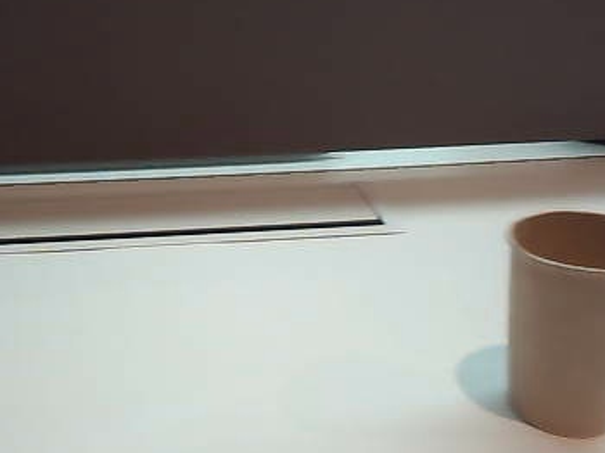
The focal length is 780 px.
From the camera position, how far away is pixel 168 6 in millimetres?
639

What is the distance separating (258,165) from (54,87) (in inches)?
7.73

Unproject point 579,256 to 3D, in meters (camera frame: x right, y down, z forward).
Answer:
(0.136, 0.015, 0.397)

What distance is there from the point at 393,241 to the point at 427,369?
175mm

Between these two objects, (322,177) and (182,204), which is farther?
(322,177)

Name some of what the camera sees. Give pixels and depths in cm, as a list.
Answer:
- cup (590, 322): 34.3 cm

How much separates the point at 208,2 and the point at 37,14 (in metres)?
0.135

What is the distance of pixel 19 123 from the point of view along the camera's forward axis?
654mm

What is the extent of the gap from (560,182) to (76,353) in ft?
1.544

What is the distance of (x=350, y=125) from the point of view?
712 millimetres

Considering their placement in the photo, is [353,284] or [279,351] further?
[353,284]

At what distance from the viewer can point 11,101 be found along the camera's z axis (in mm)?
645

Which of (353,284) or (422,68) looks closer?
(353,284)

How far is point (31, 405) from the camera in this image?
1.265 feet

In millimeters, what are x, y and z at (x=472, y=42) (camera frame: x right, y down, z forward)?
(145, -157, 702)

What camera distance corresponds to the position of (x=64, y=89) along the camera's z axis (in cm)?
65.0

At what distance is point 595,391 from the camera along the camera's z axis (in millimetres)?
362

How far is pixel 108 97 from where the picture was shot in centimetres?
65.9
